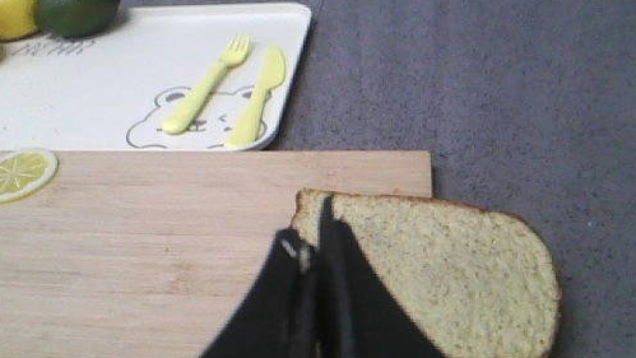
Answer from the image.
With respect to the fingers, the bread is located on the right.
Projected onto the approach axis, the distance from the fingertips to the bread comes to 18 cm.
